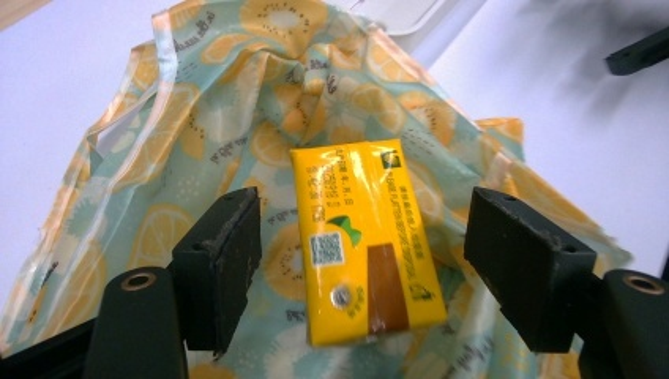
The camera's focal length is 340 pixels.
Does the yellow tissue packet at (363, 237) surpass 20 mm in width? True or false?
true

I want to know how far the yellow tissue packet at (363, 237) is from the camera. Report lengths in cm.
12.3 cm

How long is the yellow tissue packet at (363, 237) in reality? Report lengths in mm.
69 mm

